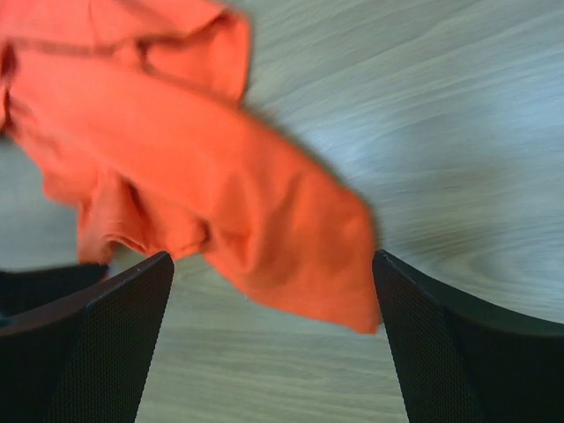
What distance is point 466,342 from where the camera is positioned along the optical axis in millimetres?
72

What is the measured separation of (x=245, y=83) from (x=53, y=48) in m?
0.189

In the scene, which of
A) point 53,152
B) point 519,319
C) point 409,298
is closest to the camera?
point 519,319

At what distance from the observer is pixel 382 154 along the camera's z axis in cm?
20.0

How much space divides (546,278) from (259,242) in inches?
6.00

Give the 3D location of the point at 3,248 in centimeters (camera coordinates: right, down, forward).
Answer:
(-37.6, 4.6, 45.6)

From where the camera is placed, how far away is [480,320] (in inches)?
2.89

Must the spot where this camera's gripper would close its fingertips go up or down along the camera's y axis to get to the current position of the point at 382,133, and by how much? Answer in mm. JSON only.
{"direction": "up", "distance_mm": 66}

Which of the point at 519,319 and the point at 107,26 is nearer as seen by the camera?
the point at 519,319

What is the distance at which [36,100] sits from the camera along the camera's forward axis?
31.9cm

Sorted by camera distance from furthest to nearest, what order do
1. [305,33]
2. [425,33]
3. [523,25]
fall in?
[305,33]
[425,33]
[523,25]

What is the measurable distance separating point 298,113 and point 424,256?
11.6 cm

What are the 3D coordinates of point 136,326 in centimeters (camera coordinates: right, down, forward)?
(-4.8, 3.7, 11.2)

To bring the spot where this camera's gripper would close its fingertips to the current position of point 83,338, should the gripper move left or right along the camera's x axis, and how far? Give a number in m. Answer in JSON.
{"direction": "left", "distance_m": 0.043}

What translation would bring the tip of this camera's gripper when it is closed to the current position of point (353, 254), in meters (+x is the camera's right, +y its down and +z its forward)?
(0.048, 0.005, 0.061)

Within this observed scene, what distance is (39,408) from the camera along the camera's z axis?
7.0 centimetres

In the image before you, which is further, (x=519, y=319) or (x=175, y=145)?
(x=175, y=145)

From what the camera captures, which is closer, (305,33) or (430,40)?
(430,40)

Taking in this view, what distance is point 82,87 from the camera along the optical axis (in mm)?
275

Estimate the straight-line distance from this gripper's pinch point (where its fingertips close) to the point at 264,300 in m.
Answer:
0.105

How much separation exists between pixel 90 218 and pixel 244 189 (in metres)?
0.183

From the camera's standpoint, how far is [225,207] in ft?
0.703

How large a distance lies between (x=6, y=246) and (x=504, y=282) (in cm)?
55.2

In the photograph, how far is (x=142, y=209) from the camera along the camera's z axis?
282mm

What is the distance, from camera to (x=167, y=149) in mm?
231

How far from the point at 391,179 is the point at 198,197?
11.9 cm

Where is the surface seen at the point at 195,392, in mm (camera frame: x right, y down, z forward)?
(-80, 160, 307)
